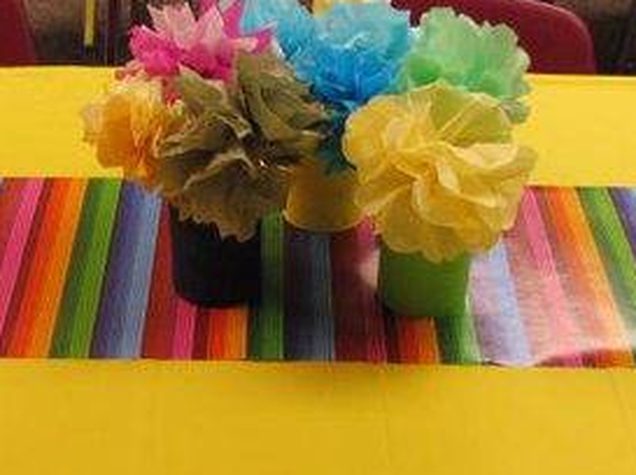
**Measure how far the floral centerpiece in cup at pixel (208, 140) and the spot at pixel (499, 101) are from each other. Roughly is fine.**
around 0.3 m

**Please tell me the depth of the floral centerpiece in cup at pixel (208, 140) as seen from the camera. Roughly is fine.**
around 1.8 m

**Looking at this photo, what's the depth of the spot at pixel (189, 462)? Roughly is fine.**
around 1.8 m

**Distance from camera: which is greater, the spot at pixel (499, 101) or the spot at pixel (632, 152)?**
the spot at pixel (632, 152)

